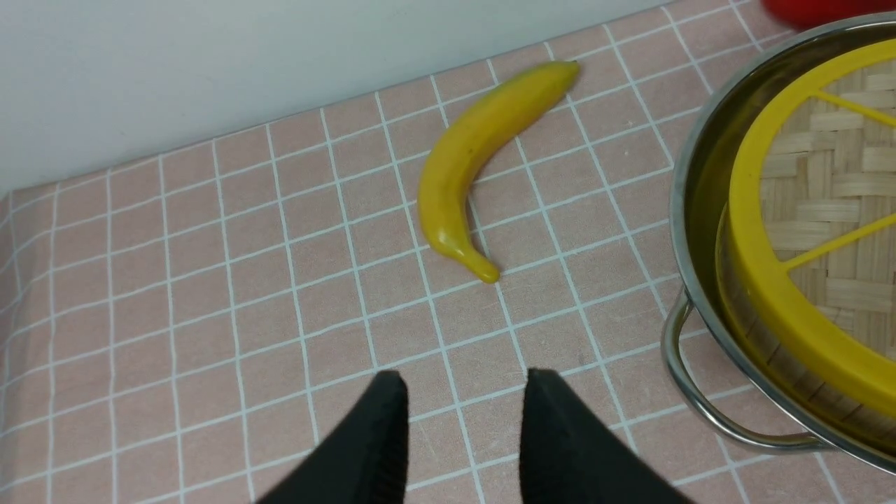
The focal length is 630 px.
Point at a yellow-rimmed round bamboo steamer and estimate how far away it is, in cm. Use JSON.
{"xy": [807, 233], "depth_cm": 30.8}
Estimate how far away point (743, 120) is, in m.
0.366
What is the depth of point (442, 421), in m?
0.397
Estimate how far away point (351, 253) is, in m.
0.458
